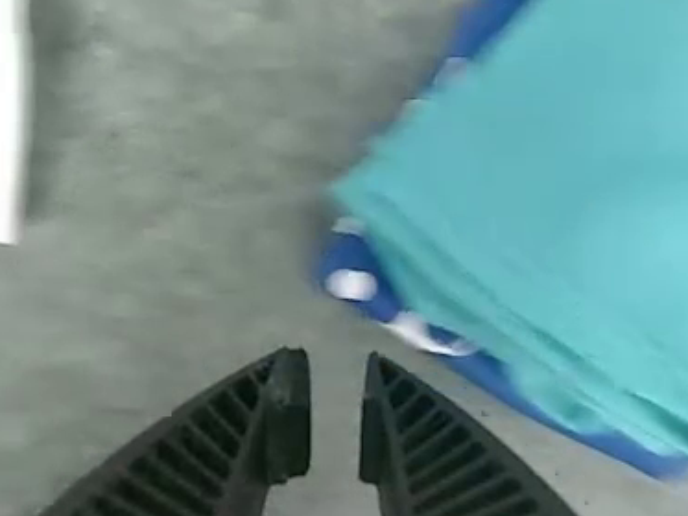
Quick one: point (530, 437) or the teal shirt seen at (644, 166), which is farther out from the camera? point (530, 437)
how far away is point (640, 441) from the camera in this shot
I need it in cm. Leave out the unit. 26.7
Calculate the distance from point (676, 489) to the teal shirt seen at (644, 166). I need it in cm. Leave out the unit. 13.6
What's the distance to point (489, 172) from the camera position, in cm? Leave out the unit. 25.4
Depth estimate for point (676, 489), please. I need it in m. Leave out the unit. 0.326
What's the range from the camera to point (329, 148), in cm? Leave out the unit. 28.0
